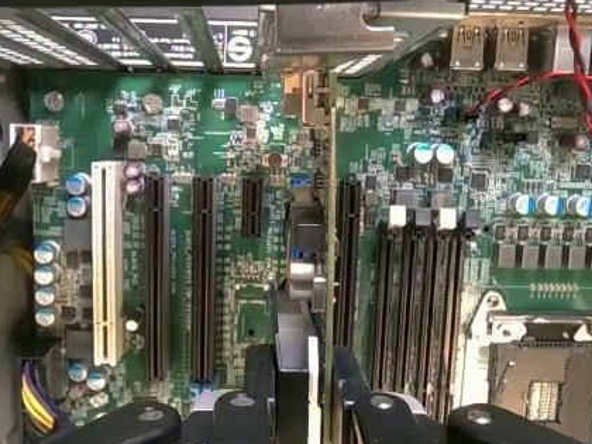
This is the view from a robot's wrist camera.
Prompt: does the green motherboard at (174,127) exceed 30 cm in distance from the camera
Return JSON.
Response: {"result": false}

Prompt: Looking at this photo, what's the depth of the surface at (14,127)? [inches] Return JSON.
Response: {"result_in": 8.1}

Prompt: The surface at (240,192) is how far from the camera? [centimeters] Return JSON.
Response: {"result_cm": 24.2}

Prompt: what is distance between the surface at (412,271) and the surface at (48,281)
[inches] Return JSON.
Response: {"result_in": 6.2}

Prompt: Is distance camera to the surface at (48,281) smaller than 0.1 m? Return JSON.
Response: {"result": false}

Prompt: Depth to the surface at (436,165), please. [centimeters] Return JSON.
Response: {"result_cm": 24.6}

